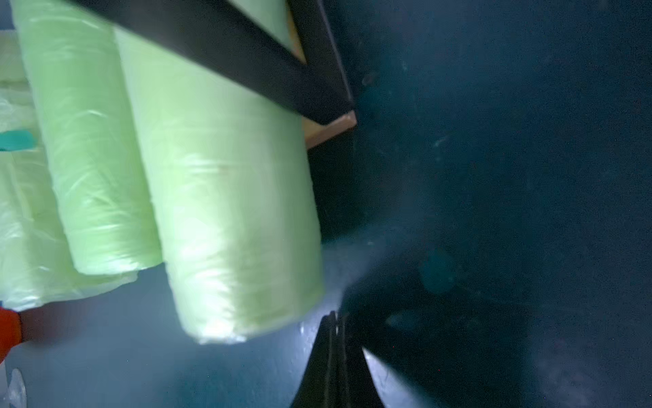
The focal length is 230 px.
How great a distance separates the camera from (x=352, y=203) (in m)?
0.095

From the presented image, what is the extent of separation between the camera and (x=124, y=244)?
8.9 cm

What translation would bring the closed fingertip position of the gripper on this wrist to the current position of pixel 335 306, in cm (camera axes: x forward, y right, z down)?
(0.6, -0.2, -0.8)

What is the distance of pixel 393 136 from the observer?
8.6 cm

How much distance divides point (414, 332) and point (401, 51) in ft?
0.316

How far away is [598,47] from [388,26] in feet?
0.197

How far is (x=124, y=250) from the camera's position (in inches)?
3.50

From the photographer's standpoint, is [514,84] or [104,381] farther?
[104,381]

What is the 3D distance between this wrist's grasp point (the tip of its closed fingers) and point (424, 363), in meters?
0.032

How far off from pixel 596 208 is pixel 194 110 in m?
0.113

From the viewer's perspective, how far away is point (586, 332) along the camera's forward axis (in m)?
0.065

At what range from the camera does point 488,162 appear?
2.87 inches

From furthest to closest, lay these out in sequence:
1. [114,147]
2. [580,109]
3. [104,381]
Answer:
[104,381], [114,147], [580,109]

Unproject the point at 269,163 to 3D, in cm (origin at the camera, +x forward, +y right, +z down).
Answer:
(6.9, -1.8, -1.1)

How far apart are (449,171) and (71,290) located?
0.626 ft

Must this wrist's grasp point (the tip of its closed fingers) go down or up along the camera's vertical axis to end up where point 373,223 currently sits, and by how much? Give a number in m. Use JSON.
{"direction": "up", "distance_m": 0.043}

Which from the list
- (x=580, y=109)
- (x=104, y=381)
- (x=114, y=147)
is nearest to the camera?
(x=580, y=109)

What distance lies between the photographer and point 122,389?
198 millimetres

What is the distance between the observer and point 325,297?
0.102 metres

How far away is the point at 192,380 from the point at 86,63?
0.172 m

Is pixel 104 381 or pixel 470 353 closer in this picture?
pixel 470 353

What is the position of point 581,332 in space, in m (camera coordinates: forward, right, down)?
(0.065, 0.072, 0.035)

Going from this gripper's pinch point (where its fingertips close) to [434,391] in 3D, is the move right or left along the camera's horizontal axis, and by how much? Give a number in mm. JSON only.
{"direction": "right", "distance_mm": 33}

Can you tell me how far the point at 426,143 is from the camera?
0.081 metres

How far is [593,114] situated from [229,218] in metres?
0.104

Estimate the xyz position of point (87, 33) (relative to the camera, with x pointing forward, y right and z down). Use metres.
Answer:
(0.087, -0.092, -0.059)
